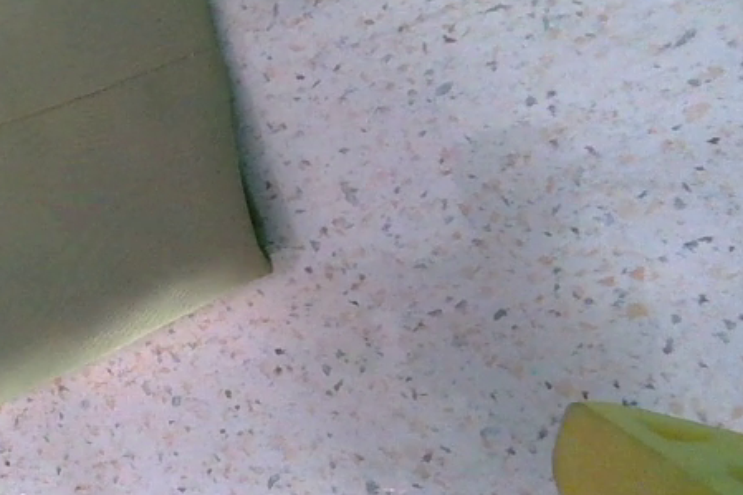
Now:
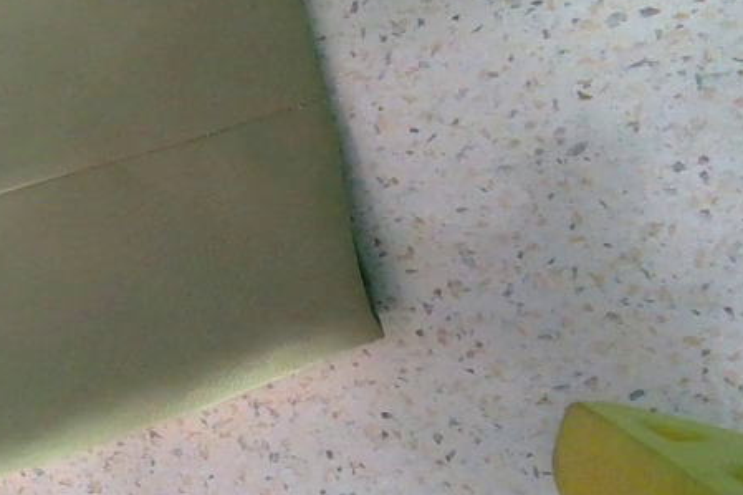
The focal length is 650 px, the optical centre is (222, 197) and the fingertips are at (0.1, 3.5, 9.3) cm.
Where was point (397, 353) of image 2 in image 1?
[288, 290]
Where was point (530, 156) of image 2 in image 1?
[403, 97]
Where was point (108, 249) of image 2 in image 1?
[13, 205]
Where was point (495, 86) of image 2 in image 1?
[372, 33]
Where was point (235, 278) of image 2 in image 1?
[134, 226]
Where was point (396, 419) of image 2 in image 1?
[288, 354]
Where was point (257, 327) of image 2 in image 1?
[154, 273]
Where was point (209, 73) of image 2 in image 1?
[108, 29]
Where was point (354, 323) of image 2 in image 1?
[248, 264]
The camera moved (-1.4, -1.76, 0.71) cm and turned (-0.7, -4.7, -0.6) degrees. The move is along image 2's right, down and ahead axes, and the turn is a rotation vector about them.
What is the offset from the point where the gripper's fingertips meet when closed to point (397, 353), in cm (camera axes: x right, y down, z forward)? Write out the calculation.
Match in image 1: (288, 290)
Lens distortion: small
With the camera's turn undone = (288, 290) rotated by (0.7, 4.7, 0.6) degrees = (341, 284)
Parallax in y = 284 - 353 = -69 px
Pixels from centre = 284 - 197 = 87 px
Depth = (focal length * move down - pixels from centre * move ahead) / parallax = (650 * (-1.76) - 87 * 0.71) / (-69) = (-1144 - 61.77) / (-69) = -1205.77 / (-69) = 17.5 cm
Right of the camera = (x - centre x) * depth / focal length = (397 - 222) * 17.5 / 650 = 4.7 cm
Down from the camera = (y - centre y) * depth / focal length = (353 - 197) * 17.5 / 650 = 4.2 cm
Offset = (right, down, depth) - fingertips = (4.7, 4.2, 17.5) - (0.1, 3.5, 9.3) = (4.6, 0.7, 8.2) cm
Is that point where the fingertips would close? no
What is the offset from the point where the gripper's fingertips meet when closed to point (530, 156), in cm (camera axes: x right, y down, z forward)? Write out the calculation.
Match in image 1: (403, 97)
Lens distortion: small
With the camera's turn undone = (403, 97) rotated by (0.7, 4.7, 0.6) degrees = (463, 88)
Parallax in y = 88 - 156 = -68 px
Pixels from centre = 88 - 197 = -109 px
Depth = (focal length * move down - pixels from centre * move ahead) / parallax = (650 * (-1.76) - (-109) * 0.71) / (-68) = (-1144 - (-77.39)) / (-68) = -1066.61 / (-68) = 15.7 cm
Right of the camera = (x - centre x) * depth / focal length = (530 - 222) * 15.7 / 650 = 7.4 cm
Down from the camera = (y - centre y) * depth / focal length = (156 - 197) * 15.7 / 650 = -1.0 cm
Offset = (right, down, depth) - fingertips = (7.4, -1.0, 15.7) - (0.1, 3.5, 9.3) = (7.3, -4.5, 6.4) cm
Is that point where the fingertips would close? no
